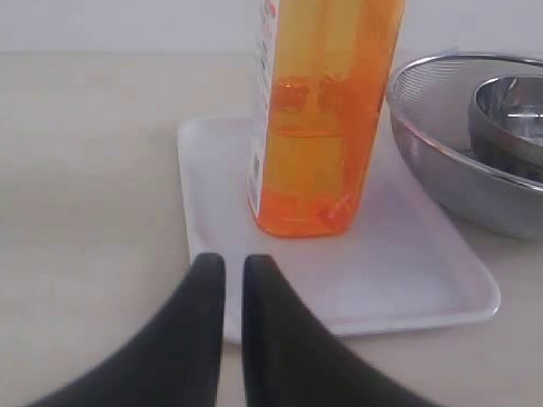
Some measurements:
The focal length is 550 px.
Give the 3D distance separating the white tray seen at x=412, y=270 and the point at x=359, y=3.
18.6 centimetres
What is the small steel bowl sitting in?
The larger metal strainer
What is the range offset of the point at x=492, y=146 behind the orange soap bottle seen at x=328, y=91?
9.5 centimetres
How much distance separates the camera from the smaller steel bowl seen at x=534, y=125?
48.1 centimetres
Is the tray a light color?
Yes, the tray is white or very pale.
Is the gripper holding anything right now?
No, the gripper isn't holding anything.
